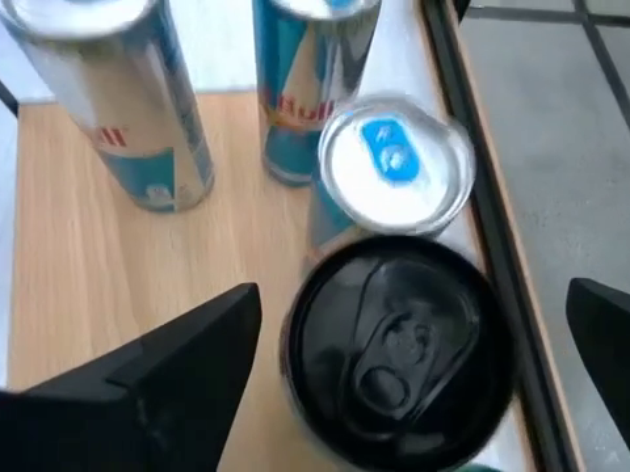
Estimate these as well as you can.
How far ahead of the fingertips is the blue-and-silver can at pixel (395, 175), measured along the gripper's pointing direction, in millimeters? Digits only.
40
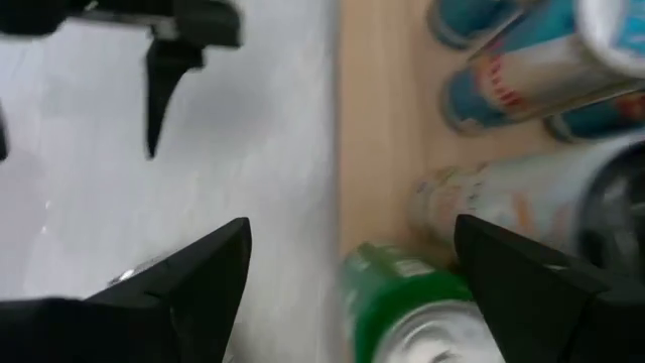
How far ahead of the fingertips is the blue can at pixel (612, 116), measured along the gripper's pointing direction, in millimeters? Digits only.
96
